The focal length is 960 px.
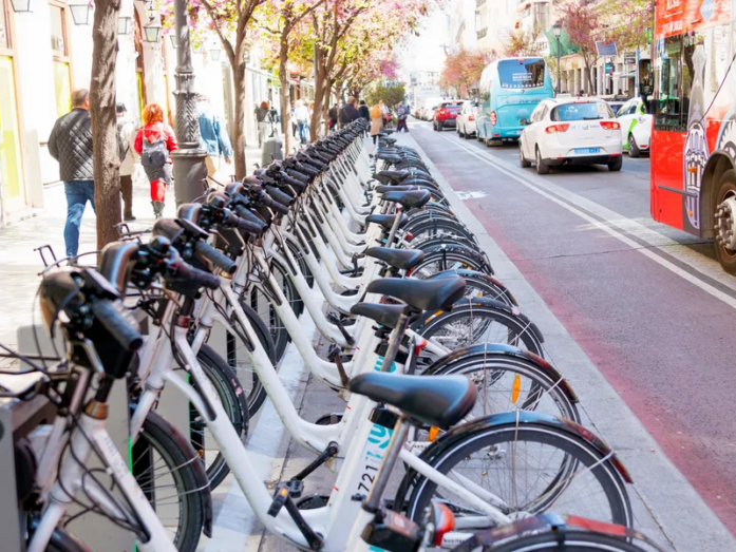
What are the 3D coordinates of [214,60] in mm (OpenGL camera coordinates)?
(-4783, 6735, -30056)

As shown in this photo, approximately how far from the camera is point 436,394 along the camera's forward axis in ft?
7.45

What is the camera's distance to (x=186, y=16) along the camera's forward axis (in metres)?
9.66

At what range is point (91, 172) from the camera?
9.84 m

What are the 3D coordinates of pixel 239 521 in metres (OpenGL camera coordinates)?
(-0.53, -1.02, -3.97)

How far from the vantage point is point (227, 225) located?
3.72 metres

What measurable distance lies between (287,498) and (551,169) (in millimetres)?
20189

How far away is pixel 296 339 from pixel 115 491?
6.82 feet

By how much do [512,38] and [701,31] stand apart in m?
57.8

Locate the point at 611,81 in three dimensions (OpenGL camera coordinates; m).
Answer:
(16.37, 13.04, -63.70)

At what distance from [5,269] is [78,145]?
4.86 feet

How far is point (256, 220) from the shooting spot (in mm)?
4029

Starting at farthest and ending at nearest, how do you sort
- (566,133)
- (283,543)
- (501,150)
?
(501,150) → (566,133) → (283,543)

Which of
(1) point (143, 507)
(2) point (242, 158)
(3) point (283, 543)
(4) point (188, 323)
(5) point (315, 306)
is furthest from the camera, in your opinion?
(2) point (242, 158)

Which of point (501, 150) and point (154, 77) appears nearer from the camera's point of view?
point (154, 77)

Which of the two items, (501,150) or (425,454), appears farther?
(501,150)

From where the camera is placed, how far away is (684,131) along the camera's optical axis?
32.3 ft

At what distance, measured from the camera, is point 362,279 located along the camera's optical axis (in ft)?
19.0

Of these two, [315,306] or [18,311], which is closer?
[315,306]

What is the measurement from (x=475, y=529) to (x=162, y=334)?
1179 mm

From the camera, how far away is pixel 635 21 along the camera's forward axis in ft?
134

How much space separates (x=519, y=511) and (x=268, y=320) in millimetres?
2324

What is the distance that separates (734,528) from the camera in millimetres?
3930
